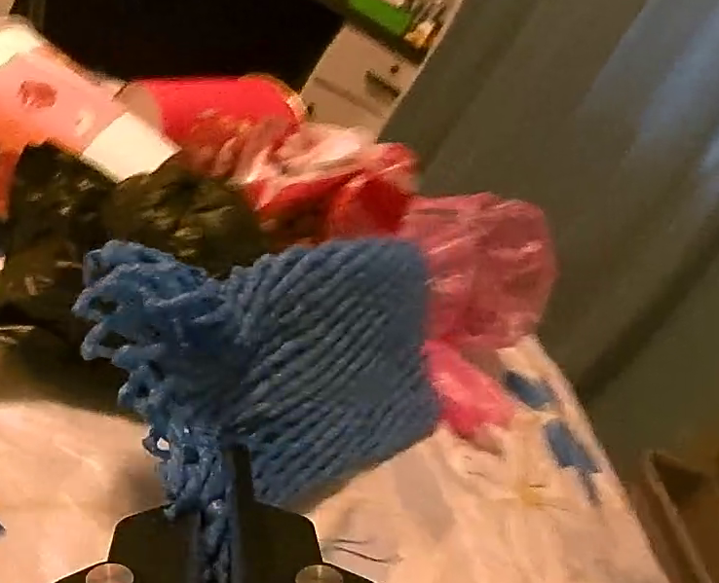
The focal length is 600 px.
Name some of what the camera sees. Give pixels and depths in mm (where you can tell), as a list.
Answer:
- red cup (223, 106): 262 mm
- pink-and-white paper cup (18, 121): 159 mm
- pink plastic bag (484, 276): 292 mm
- black plastic bag (65, 229): 147 mm
- blue foam net sleeve (299, 364)

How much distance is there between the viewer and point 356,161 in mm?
218

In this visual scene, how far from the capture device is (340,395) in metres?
0.158

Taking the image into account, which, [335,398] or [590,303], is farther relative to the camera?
[590,303]

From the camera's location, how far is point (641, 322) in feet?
2.651

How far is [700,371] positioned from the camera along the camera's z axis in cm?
72.7

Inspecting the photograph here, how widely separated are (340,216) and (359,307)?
64 mm

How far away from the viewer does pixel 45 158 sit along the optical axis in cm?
16.0

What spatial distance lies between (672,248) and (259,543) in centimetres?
82.6

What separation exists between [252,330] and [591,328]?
0.795 metres

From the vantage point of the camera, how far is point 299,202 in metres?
0.216

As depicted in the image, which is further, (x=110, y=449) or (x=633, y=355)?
(x=633, y=355)

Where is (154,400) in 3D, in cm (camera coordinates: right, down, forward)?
(-4.0, 2.2, 11.1)

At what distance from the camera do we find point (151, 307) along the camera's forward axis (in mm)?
110

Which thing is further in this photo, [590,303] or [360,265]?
[590,303]

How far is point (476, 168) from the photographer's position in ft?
3.634

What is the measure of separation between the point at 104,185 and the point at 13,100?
0.151 ft

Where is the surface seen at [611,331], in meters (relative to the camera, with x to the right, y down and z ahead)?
(0.373, 0.052, 0.815)
